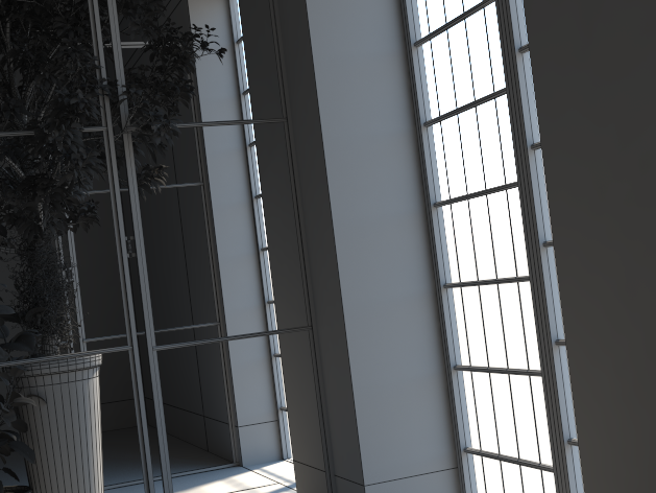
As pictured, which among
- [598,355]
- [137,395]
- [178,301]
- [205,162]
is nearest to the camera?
[598,355]

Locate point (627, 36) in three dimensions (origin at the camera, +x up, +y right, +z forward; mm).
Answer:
(591, 839, 2708)

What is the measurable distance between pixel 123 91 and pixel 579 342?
270 cm

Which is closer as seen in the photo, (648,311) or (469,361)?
(648,311)

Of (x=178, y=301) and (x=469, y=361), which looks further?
(x=178, y=301)

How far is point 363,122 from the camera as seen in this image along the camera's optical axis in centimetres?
480

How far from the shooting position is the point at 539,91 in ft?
10.1

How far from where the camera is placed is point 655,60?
2.62 m

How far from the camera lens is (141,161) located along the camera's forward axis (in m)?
9.38

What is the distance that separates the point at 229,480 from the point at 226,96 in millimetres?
2993

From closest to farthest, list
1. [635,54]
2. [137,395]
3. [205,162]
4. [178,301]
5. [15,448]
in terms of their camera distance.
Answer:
[635,54] → [137,395] → [15,448] → [205,162] → [178,301]

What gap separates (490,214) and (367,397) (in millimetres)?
1095

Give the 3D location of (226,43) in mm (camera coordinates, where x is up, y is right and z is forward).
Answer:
(1624, -814, 7429)

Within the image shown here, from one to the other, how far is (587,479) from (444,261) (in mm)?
1933

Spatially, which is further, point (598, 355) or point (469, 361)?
point (469, 361)

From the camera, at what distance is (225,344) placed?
727 centimetres

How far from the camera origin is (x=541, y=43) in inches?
120

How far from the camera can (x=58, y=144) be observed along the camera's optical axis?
443 cm

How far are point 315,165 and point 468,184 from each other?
0.79 meters

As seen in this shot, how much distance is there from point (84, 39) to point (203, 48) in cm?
74

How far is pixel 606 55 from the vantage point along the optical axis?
9.16ft

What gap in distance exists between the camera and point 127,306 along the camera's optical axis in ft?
15.1

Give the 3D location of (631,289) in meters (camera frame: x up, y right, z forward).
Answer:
(-0.13, 0.88, 2.78)
